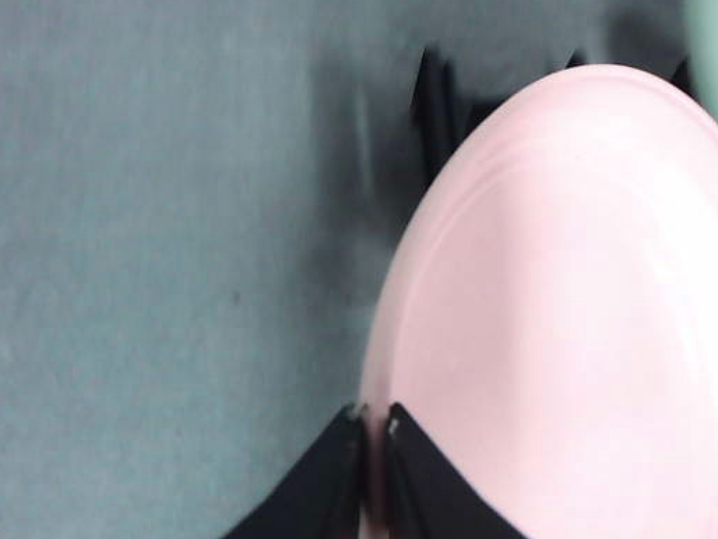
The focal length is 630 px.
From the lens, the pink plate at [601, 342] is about 7.5 inches away.
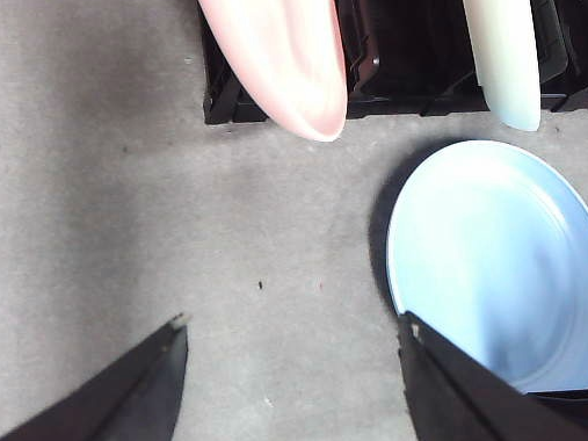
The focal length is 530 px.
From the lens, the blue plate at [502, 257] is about 16.5 inches away.
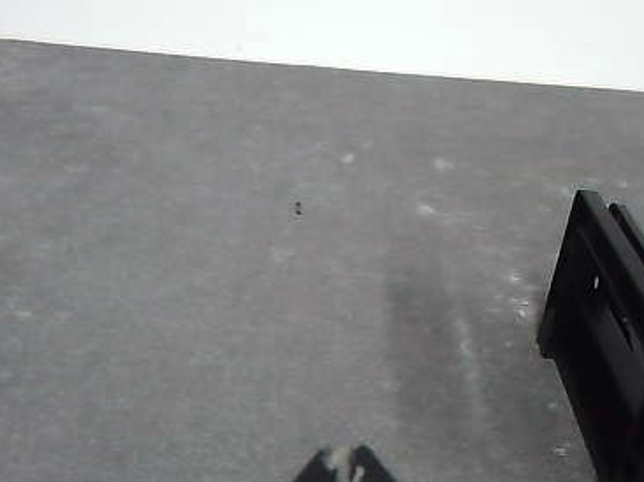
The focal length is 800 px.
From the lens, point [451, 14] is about 27.2 inches away.
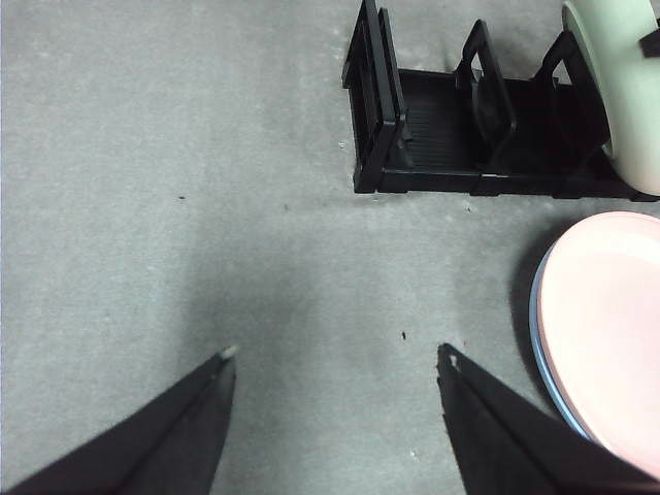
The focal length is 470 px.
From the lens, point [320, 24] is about 17.1 inches away.
